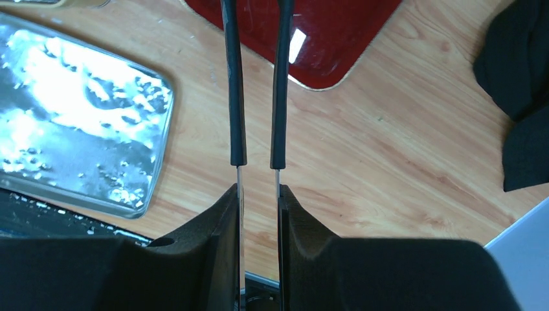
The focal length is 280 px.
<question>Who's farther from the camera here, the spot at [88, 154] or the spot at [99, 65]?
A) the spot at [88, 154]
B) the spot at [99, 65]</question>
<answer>A</answer>
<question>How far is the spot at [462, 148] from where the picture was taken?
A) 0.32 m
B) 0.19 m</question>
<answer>A</answer>
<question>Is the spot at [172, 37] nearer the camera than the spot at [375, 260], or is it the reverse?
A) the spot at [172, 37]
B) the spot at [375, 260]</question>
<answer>B</answer>
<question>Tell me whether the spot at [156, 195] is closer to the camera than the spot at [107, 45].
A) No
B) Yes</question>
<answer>A</answer>
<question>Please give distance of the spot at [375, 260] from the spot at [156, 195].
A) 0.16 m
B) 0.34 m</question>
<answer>B</answer>
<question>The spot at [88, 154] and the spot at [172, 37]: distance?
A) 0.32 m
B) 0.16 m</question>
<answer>B</answer>
